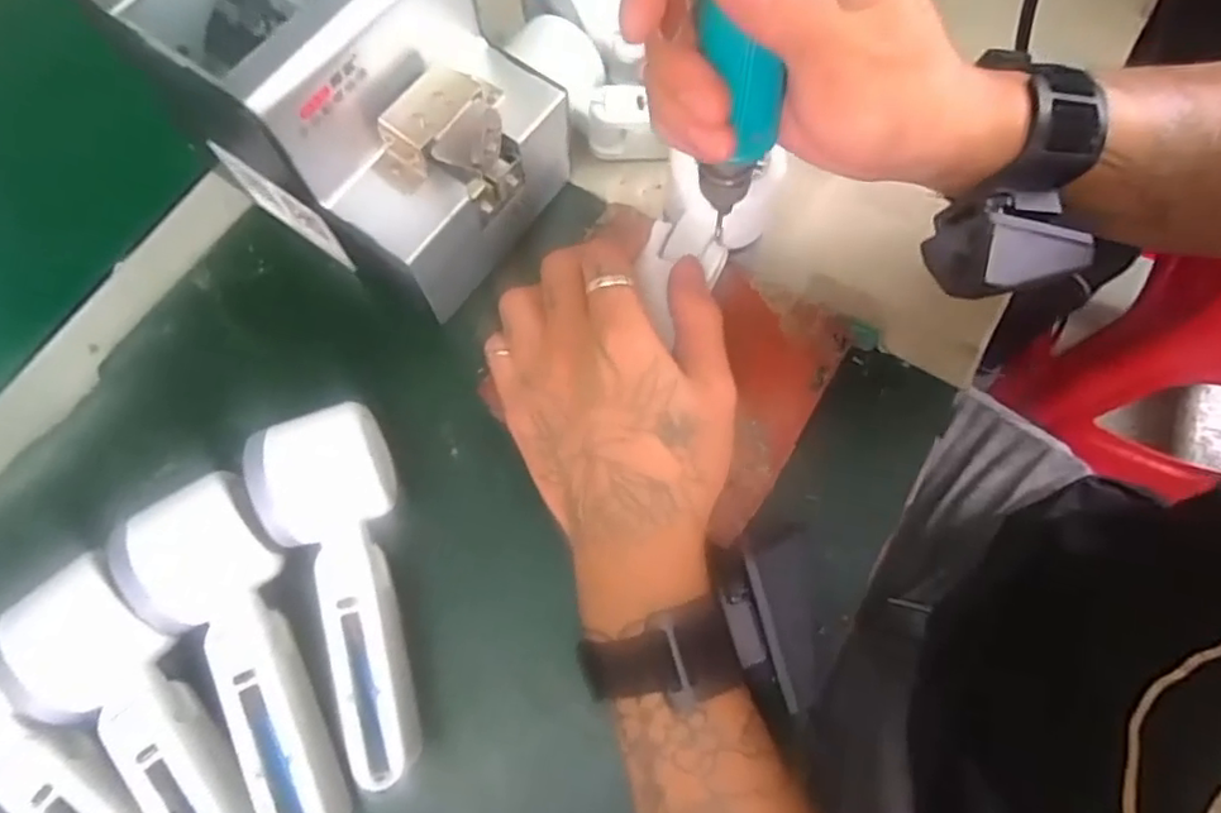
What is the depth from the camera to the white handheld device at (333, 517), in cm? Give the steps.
Edge pixels: (271, 425), (402, 779)
Physical size across the line of sight ≈ 17.6 cm
Apparent size = √((402 − 271)² + (779 − 425)²) = 377 px
Focal length ≈ 730 px
Depth = focal length × physical size / apparent size = 730 × 17.6 / 377 = 34.1 cm
